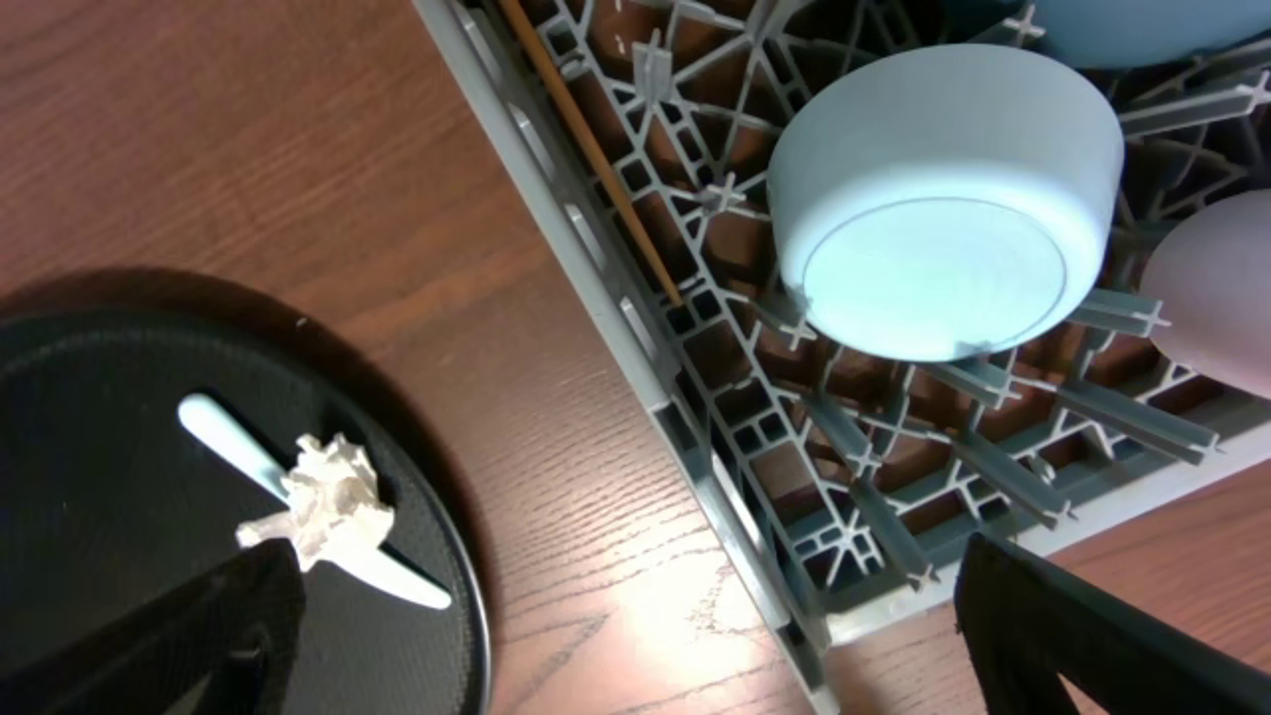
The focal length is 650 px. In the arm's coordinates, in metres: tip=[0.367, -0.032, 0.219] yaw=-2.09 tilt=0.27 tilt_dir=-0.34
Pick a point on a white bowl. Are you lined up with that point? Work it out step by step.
White bowl: pixel (946, 165)
Going straight down, the gripper lands at: (649, 395)
Gap right in the image ≈ 0.085 m
Gap up in the image ≈ 0.075 m
Image right, in the arm's axes = (cos(yaw), sin(yaw)) = (cos(-2.09), sin(-2.09)) = (-0.496, -0.868)
Image up, in the arm's axes = (-sin(yaw), cos(yaw)) = (0.868, -0.496)
Move = gap right * image right + gap up * image up = 0.085 * (-0.496, -0.868) + 0.075 * (0.868, -0.496) = (0.023, -0.111) m
Goal = tip + move = (0.367, -0.032) + (0.023, -0.111) = (0.390, -0.143) m
Length of the move = sqrt(0.023^2 + (-0.111)^2) = 0.113 m
Lined up (within 0.02 m)? 0.113 >= 0.02, so no
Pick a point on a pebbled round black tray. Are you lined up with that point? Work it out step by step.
Pebbled round black tray: pixel (126, 505)
Going straight down, the gripper lands at: (649, 395)
Gap right in the image ≈ -0.290 m
Gap up in the image ≈ -0.091 m
Image right, in the arm's axes = (cos(yaw), sin(yaw)) = (cos(-2.09), sin(-2.09)) = (-0.496, -0.868)
Image up, in the arm's axes = (-sin(yaw), cos(yaw)) = (0.868, -0.496)
Move = gap right * image right + gap up * image up = -0.290 * (-0.496, -0.868) + (-0.091) * (0.868, -0.496) = (0.065, 0.297) m
Goal = tip + move = (0.367, -0.032) + (0.065, 0.297) = (0.432, 0.265) m
Length of the move = sqrt(0.065^2 + 0.297^2) = 0.304 m
Lined up (within 0.02 m)? 0.304 >= 0.02, so no
